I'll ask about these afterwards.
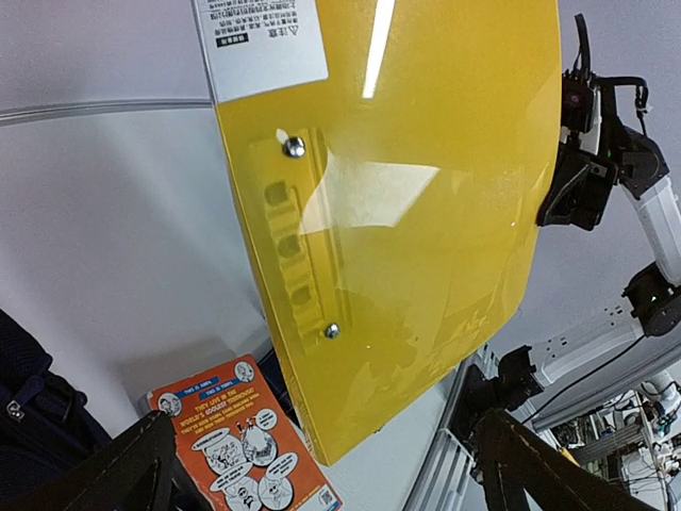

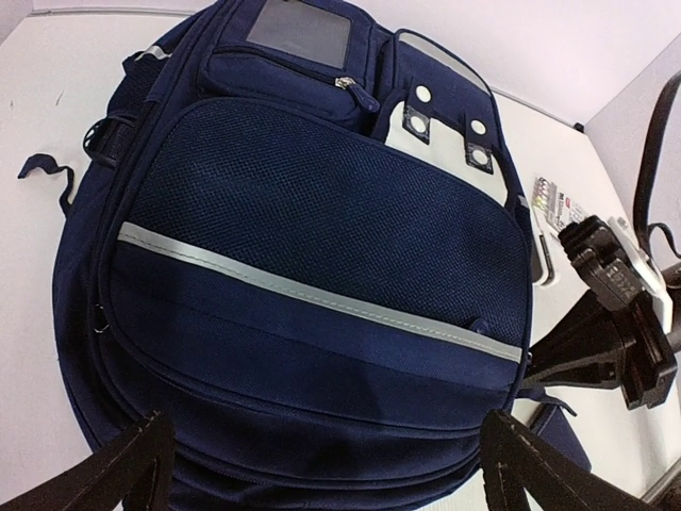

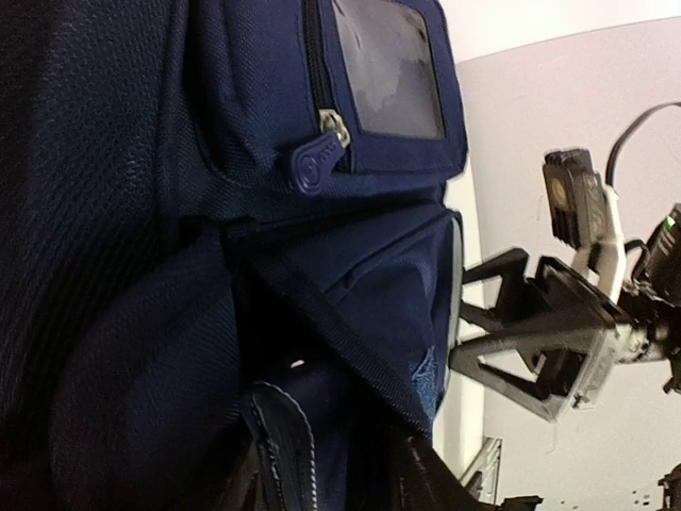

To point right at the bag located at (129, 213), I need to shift four centimetres to the left and six centimetres up.
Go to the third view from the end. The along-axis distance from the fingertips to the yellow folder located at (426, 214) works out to ten centimetres.
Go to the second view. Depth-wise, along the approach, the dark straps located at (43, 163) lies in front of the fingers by twenty centimetres.
